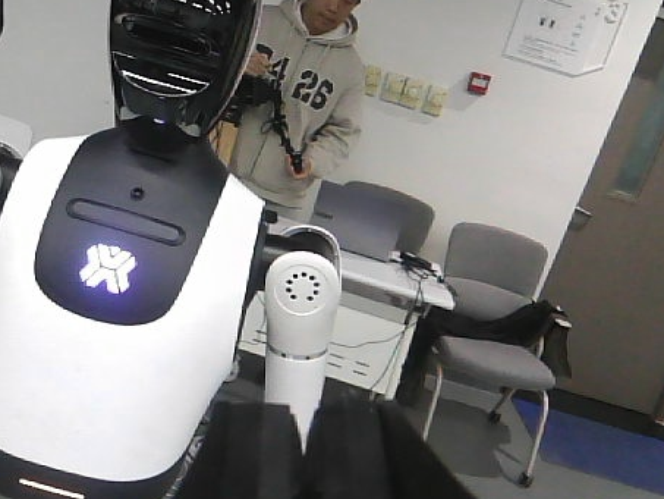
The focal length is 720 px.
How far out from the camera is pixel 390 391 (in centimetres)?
252.3

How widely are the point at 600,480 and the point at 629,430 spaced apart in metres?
0.781

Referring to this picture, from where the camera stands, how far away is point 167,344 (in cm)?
78.5

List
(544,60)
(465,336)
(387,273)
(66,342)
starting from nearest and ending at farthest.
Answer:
(66,342)
(387,273)
(465,336)
(544,60)

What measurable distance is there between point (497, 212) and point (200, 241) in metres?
2.981

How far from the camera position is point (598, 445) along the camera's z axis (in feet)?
11.744

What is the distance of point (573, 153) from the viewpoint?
11.732 ft

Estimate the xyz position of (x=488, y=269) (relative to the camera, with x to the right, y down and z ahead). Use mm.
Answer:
(690, 89, 3233)

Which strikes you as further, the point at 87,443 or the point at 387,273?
the point at 387,273

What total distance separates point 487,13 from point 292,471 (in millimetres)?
3573

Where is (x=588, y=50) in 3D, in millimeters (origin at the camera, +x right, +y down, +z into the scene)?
(1191, -926, 3464)

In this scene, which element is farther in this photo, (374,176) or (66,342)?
(374,176)

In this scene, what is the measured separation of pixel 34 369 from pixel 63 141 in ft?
0.864

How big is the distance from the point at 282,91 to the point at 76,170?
1.958 metres

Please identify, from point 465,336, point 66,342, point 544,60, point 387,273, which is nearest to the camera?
point 66,342

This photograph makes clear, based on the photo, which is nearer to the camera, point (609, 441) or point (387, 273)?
point (387, 273)

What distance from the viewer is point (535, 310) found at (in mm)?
3177

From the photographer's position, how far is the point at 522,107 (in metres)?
3.515

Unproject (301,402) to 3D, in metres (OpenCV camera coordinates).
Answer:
(-0.039, 0.195, 0.913)

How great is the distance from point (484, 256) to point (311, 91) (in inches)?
43.33

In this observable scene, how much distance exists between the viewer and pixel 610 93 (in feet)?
11.534

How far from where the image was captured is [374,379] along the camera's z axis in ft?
8.155

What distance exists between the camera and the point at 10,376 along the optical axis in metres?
0.790
